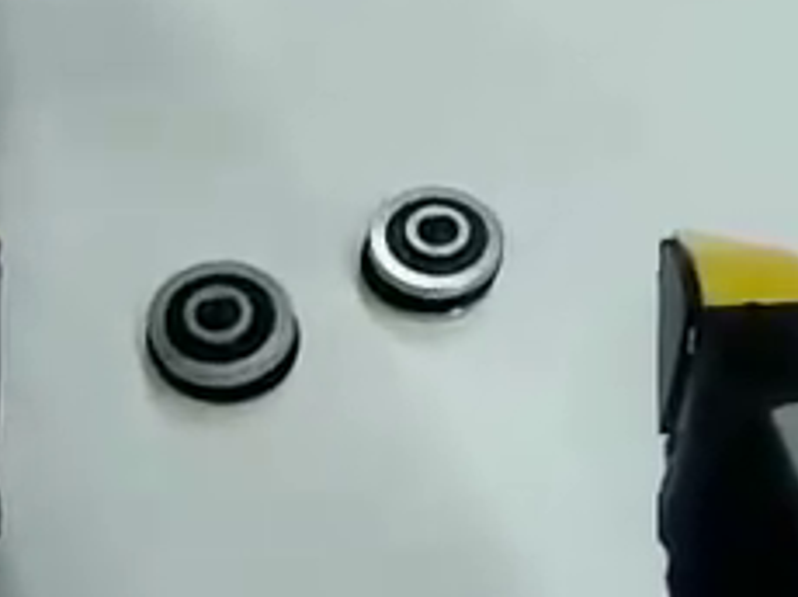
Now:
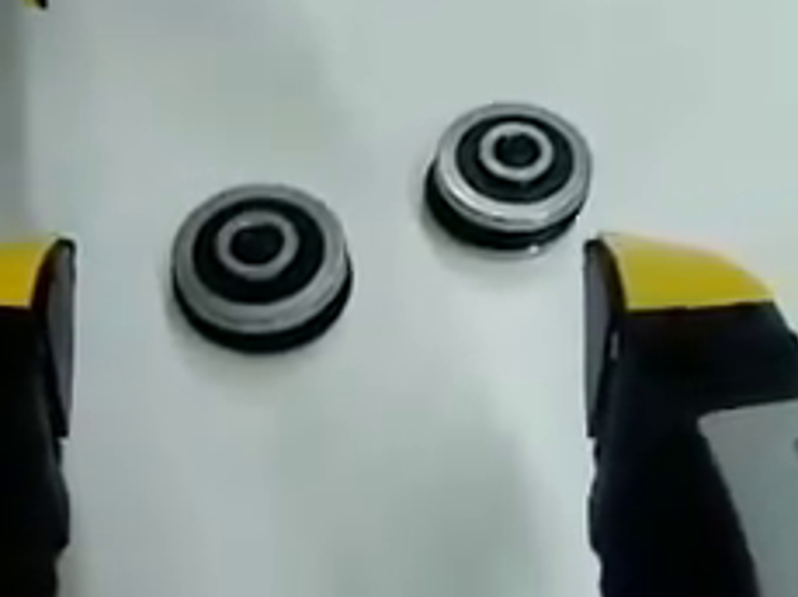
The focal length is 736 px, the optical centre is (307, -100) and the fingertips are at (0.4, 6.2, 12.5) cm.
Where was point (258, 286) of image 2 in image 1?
[220, 348]
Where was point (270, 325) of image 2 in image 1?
[230, 380]
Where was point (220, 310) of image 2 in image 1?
[188, 367]
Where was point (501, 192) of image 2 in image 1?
[425, 265]
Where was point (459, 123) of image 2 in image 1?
[389, 205]
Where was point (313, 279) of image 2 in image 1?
[267, 341]
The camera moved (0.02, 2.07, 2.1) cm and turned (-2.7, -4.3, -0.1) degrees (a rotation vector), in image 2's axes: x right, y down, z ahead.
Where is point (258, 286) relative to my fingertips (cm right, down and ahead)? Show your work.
In image 1: (220, 348)
Lens distortion: too large to triangulate
Estimated depth ≈ 15.1 cm
Right of the camera ≈ -1.1 cm
Down from the camera ≈ 8.8 cm
From the fingertips = (right, down, depth) − fingertips = (-1.1, 8.8, 15.1) − (0.4, 6.2, 12.5) = (-1.5, 2.6, 2.6) cm
Between the fingers? no
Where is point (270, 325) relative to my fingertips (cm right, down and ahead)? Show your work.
In image 1: (230, 380)
Lens distortion: too large to triangulate
Estimated depth ≈ 14.4 cm
Right of the camera ≈ -0.8 cm
Down from the camera ≈ 9.4 cm
From the fingertips = (right, down, depth) − fingertips = (-0.8, 9.4, 14.4) − (0.4, 6.2, 12.5) = (-1.2, 3.2, 1.9) cm
Between the fingers? no
